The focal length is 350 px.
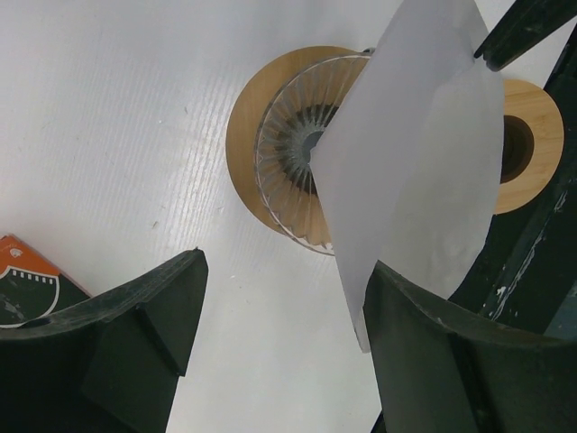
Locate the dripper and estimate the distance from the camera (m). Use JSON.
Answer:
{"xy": [288, 171], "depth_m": 0.217}

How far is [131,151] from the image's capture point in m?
0.308

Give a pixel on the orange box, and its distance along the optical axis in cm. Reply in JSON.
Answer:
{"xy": [22, 281], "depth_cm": 29.0}

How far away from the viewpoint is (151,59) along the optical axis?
0.951 ft

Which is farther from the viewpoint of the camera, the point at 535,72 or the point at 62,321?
the point at 535,72

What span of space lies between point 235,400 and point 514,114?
0.400 metres

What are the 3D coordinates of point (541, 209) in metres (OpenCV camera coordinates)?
(0.257, -0.010, 0.360)

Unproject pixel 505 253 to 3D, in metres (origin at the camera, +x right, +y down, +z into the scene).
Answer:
(0.226, 0.035, 0.371)

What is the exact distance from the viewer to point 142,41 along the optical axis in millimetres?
286

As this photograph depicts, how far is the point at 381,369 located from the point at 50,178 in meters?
0.323

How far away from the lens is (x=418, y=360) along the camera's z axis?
3.03 inches

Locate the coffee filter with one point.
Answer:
[415,171]

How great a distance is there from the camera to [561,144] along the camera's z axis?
1.044 ft

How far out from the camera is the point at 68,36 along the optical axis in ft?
0.917

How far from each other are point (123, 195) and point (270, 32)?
0.192 m

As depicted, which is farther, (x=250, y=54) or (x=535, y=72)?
(x=535, y=72)

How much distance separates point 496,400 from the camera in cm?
5.3

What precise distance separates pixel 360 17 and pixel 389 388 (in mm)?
295

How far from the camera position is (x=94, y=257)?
1.083ft

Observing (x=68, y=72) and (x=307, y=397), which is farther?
(x=307, y=397)
